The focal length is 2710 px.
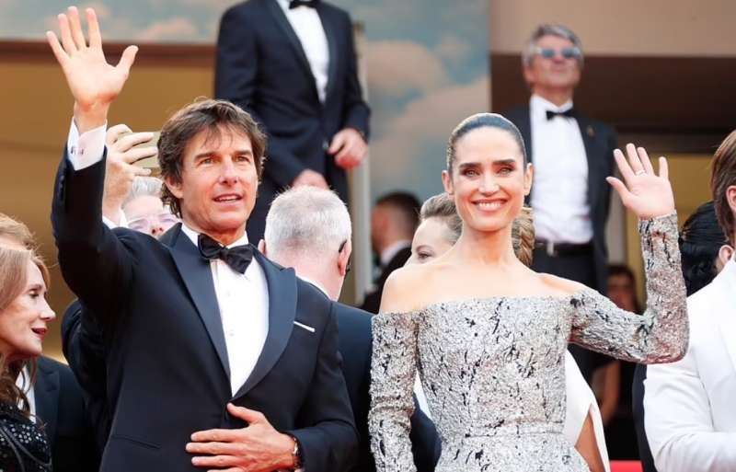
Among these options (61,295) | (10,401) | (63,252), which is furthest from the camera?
(61,295)

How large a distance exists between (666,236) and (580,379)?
134cm

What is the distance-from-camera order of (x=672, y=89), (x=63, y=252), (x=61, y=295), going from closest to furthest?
1. (x=63, y=252)
2. (x=61, y=295)
3. (x=672, y=89)

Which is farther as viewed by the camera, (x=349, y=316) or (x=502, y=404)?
(x=349, y=316)

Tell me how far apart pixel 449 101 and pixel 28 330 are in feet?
25.7

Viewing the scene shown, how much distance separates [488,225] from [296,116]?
5388 millimetres

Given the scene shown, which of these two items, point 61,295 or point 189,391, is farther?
point 61,295

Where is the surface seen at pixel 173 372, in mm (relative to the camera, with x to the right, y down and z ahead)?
(-434, 304, 6045)

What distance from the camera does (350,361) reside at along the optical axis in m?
7.06

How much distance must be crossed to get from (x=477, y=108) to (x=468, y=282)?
28.1ft

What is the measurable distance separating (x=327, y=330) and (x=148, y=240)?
51cm

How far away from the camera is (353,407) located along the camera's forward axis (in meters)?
6.99

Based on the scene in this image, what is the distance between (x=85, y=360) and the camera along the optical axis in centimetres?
651

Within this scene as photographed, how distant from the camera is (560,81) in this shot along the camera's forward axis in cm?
1265

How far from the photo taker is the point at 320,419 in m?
6.47

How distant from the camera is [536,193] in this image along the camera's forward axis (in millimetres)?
12367

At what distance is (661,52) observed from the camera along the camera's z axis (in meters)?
15.6

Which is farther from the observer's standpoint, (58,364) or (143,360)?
(58,364)

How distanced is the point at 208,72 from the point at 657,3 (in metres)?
2.66

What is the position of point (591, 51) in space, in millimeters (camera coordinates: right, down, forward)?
(1273, -1050, 15453)

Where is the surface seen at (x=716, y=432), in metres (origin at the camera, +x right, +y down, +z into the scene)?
(0.85, 0.48, 6.65)

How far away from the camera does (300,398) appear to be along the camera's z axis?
20.8 feet

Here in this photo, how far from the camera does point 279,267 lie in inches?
262
